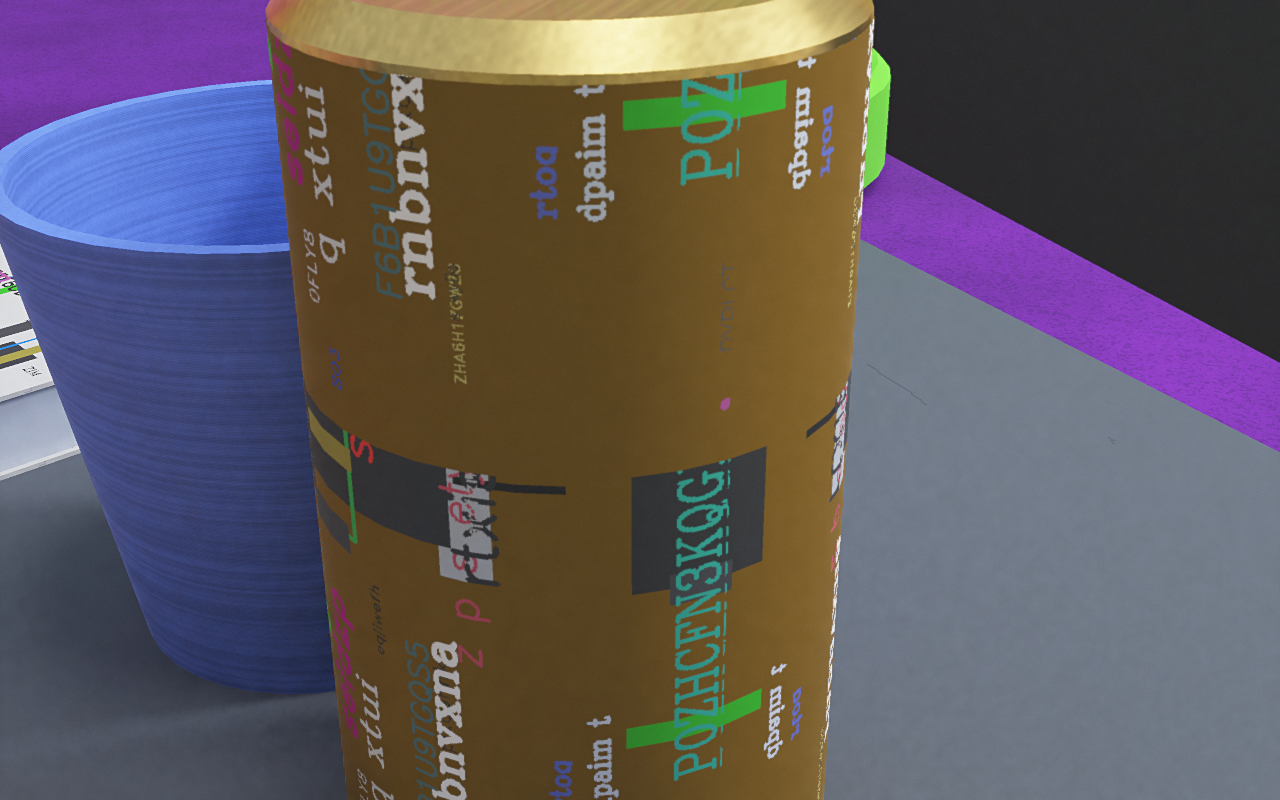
Tell me the distance from the viewpoint to pixel <362, 483>.
a) 11.2 centimetres b) 17.5 centimetres
-> b
Give me the range from the camera to pixel <630, 438>.
a) 29.0 centimetres b) 16.2 centimetres c) 51.8 centimetres
-> b
nearer the camera? pixel <86, 252> or pixel <421, 704>
a) pixel <86, 252> b) pixel <421, 704>
-> b
Range to pixel <117, 412>?
a) 22.9 centimetres b) 5.0 centimetres c) 10.6 centimetres d) 49.2 centimetres
-> a
Camera-to-pixel <321, 601> range?
a) 51.8 centimetres b) 24.4 centimetres
-> b
If you stretched a string from pixel <362, 483> straight to pixel <421, 704>, how long would it be?
a) 0.7 centimetres b) 2.8 centimetres c) 1.3 centimetres d) 5.7 centimetres
-> b
In this picture, how far from the camera is pixel <1171, 797>?
a) 34.6 centimetres b) 10.5 centimetres c) 23.3 centimetres d) 15.7 centimetres
-> c
